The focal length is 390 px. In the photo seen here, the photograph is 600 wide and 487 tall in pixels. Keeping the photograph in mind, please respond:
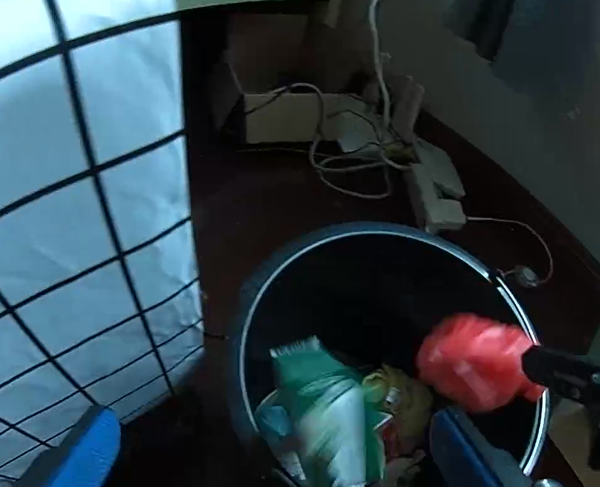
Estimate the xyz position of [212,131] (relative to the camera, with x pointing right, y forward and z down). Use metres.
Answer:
(-0.179, 0.775, -0.240)

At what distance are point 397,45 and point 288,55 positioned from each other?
26.4 centimetres

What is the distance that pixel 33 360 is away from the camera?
0.126 m

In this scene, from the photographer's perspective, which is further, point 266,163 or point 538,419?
point 266,163

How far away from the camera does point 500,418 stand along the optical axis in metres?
0.262

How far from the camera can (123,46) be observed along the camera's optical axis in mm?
81

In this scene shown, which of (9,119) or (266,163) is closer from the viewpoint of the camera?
(9,119)

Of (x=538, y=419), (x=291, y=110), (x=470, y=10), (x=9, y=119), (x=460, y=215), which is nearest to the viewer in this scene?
(x=9, y=119)

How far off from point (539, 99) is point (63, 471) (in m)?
0.630

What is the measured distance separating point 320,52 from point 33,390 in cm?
88.6

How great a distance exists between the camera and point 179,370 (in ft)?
0.748

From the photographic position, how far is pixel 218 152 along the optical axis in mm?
732

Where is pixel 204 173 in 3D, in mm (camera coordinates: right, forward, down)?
(-171, 684, -131)

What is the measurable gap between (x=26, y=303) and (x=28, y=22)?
92 mm

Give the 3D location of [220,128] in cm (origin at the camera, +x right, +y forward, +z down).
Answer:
(-15.4, 74.1, -23.4)

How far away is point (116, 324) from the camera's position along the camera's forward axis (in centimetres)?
14.8

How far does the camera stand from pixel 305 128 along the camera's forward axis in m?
0.742

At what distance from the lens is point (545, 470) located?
40.6 cm

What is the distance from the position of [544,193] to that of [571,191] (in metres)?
0.062

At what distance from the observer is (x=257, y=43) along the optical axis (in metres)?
0.834

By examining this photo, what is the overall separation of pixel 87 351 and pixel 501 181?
0.821 metres

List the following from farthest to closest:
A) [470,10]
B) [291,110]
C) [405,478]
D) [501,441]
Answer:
[291,110]
[470,10]
[405,478]
[501,441]

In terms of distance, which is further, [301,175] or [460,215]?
[301,175]
